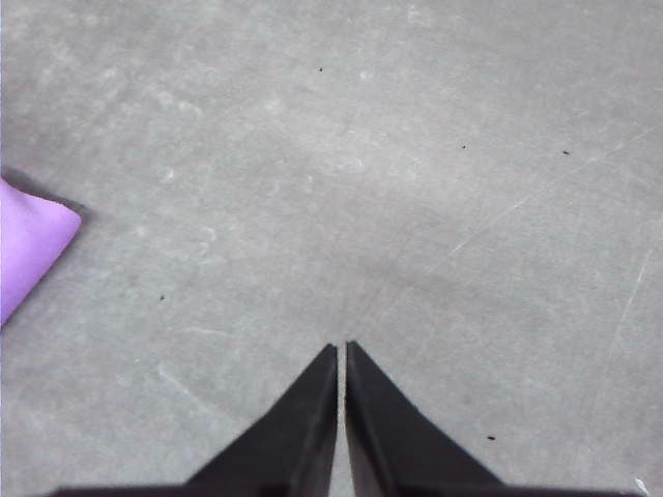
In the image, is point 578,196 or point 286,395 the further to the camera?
point 578,196

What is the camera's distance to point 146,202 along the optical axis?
1.192 ft

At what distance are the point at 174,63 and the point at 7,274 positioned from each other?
0.219 m

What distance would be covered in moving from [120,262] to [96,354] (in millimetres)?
67

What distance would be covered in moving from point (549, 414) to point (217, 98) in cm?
35.7

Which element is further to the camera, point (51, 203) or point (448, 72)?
point (448, 72)

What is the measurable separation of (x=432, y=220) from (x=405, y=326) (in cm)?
9.0

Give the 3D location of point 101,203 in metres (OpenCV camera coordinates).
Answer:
(-0.183, -0.033, 0.360)

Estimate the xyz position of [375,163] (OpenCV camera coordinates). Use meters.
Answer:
(0.029, -0.070, 0.390)

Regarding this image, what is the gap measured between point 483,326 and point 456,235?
73 mm

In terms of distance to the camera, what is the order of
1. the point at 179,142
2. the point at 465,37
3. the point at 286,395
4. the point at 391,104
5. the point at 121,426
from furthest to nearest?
the point at 465,37
the point at 391,104
the point at 179,142
the point at 121,426
the point at 286,395

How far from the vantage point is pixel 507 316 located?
1.146 feet

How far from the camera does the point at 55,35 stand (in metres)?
0.415

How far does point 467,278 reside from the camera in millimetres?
359

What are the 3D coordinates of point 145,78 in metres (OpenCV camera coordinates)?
(-0.167, -0.145, 0.405)

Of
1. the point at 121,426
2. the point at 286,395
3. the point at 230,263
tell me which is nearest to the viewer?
the point at 286,395

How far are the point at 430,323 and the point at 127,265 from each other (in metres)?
0.226

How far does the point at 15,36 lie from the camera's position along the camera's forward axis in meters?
0.412

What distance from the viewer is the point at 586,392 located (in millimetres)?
333

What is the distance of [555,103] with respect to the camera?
423 mm

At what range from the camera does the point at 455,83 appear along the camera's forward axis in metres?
0.424

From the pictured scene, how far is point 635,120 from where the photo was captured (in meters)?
0.422

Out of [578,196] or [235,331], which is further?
[578,196]
